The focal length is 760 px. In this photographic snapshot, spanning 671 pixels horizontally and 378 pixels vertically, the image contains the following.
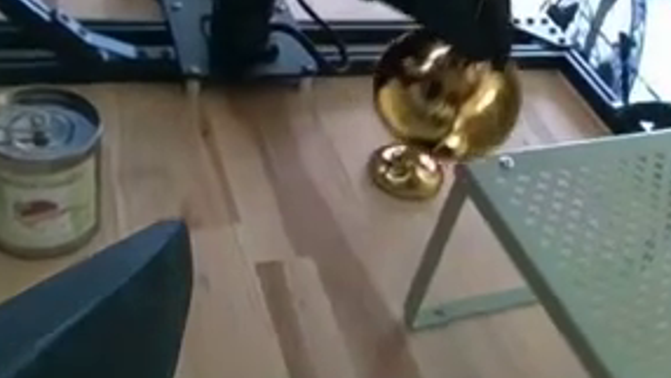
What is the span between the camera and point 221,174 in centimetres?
62.3

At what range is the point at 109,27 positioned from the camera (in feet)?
2.342

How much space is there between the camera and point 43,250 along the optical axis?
0.524 metres

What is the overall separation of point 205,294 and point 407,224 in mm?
176

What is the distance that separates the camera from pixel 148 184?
600mm

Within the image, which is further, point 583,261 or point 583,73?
point 583,73

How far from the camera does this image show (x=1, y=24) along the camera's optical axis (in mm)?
683

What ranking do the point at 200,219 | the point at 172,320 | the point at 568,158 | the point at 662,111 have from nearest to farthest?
1. the point at 172,320
2. the point at 568,158
3. the point at 200,219
4. the point at 662,111

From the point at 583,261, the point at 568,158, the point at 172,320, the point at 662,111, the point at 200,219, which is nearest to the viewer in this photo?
the point at 172,320

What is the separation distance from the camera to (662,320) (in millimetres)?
384

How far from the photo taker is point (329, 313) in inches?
21.35

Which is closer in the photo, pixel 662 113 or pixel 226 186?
pixel 226 186

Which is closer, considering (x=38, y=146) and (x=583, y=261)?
(x=583, y=261)

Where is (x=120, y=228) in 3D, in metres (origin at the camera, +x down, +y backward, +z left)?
(0.027, -0.564, 0.153)

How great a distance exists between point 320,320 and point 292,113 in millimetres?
227

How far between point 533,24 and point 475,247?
14.51 inches

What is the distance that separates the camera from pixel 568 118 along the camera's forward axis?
77.2 centimetres

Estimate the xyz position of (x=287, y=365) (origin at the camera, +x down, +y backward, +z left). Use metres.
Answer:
(0.112, -0.505, 0.030)

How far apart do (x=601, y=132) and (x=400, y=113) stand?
0.503m

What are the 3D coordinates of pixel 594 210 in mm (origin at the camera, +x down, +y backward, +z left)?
(12, -437, -152)

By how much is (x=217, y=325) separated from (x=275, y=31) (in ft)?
1.087

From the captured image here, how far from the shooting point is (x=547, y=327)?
22.28 inches

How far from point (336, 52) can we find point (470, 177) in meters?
0.352
